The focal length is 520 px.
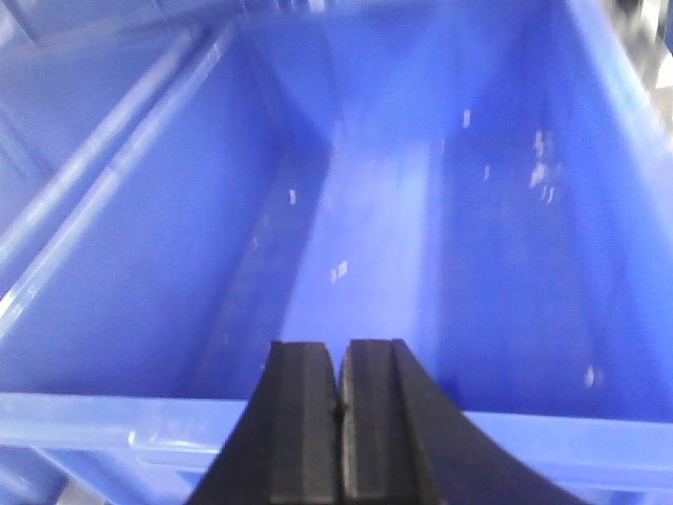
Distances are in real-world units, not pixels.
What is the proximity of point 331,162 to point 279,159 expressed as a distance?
0.068 metres

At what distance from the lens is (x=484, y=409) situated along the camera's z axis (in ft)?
1.182

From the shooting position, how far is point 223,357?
0.443m

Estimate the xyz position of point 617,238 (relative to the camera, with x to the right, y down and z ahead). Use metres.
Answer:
(0.171, 0.001, 0.319)

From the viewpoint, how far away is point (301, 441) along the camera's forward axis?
3.23 inches

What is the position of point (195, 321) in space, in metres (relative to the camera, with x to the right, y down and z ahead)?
(-0.121, 0.073, 0.447)

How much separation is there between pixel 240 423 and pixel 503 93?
55.6 cm

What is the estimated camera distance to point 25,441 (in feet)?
0.715

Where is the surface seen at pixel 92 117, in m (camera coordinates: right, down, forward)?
(-0.316, -0.155, 0.680)

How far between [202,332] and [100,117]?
14.74 inches

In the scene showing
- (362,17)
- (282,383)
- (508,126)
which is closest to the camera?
(282,383)

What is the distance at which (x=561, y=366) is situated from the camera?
0.372m

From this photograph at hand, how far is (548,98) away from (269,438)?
53.6 centimetres

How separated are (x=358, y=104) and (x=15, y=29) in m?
0.441

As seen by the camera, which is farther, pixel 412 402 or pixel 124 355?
pixel 124 355

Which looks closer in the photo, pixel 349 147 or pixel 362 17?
pixel 362 17

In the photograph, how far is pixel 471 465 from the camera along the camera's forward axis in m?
0.074

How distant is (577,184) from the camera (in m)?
0.433

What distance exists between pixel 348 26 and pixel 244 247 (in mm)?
259

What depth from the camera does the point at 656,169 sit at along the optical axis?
0.840 feet

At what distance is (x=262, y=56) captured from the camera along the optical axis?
1.936ft

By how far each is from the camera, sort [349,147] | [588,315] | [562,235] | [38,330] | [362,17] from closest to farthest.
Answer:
[38,330]
[588,315]
[562,235]
[362,17]
[349,147]

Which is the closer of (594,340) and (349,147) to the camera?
(594,340)
